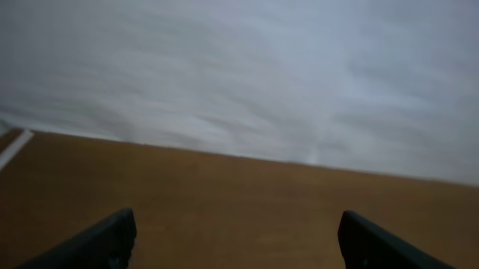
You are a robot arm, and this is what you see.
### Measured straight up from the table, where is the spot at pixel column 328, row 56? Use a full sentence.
The spot at pixel column 328, row 56 is 31.2 cm above the table.

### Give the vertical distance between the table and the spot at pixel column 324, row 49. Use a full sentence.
Relative to the table, the height of the spot at pixel column 324, row 49 is 32.7 cm.

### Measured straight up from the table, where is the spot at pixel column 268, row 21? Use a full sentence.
The spot at pixel column 268, row 21 is 36.5 cm above the table.

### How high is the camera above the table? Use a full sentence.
The camera is 41.0 cm above the table.

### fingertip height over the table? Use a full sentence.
The tool tip's height over the table is 33.0 cm.

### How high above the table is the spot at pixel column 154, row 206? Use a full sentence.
The spot at pixel column 154, row 206 is 0.0 cm above the table.

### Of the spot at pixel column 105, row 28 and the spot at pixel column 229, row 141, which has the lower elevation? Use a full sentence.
Of the spot at pixel column 105, row 28 and the spot at pixel column 229, row 141, the spot at pixel column 229, row 141 is lower.

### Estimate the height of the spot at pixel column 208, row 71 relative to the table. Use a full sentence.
The spot at pixel column 208, row 71 is 23.4 cm above the table.

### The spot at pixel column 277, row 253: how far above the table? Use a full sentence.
Measured up from the table, the spot at pixel column 277, row 253 is at 0.0 cm.

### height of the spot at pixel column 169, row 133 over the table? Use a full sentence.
Relative to the table, the height of the spot at pixel column 169, row 133 is 4.4 cm.

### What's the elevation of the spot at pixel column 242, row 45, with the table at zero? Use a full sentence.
Relative to the table, the height of the spot at pixel column 242, row 45 is 30.6 cm.

